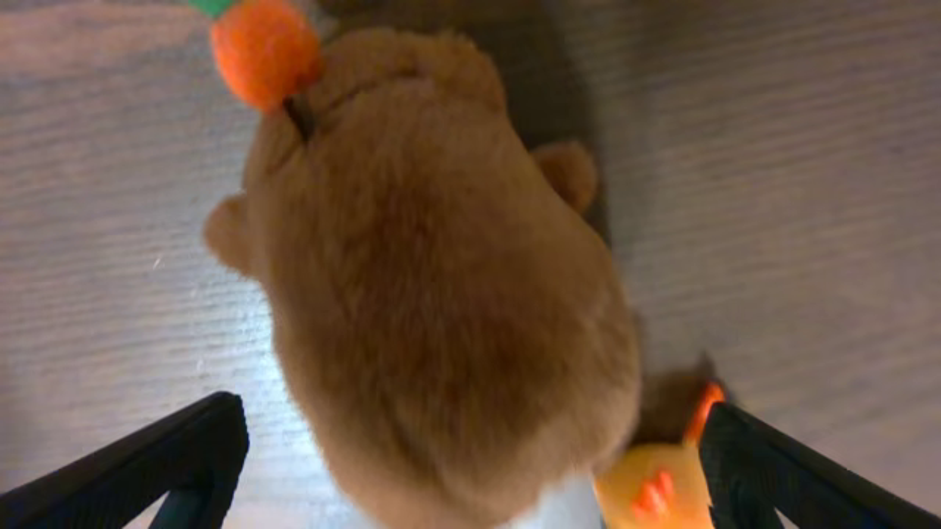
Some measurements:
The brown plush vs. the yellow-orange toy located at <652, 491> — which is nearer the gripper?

The brown plush.

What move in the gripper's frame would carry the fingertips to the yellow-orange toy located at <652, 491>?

Right 0.063 m, then down 0.067 m, then forward 0.043 m.

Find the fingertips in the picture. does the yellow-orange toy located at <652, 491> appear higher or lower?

Lower.

